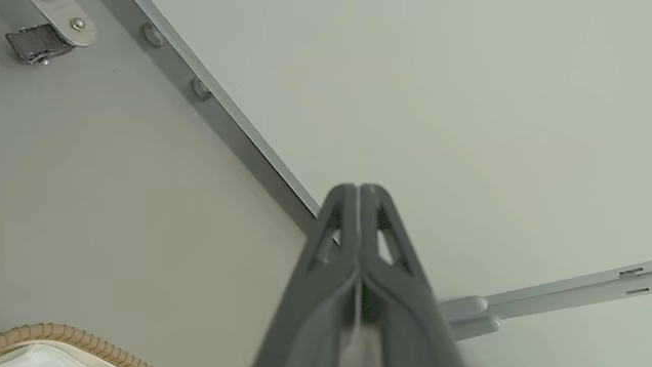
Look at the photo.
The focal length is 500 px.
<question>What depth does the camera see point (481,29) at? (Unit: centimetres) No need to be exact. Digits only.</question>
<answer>58</answer>
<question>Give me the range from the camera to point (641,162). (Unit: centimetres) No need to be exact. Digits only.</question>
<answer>65</answer>
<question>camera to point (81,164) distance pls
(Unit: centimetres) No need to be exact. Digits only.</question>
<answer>58</answer>
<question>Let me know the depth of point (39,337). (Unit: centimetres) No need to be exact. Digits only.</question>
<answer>34</answer>
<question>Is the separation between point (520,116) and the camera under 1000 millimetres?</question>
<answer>yes</answer>
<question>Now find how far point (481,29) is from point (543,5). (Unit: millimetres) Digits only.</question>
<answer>72</answer>
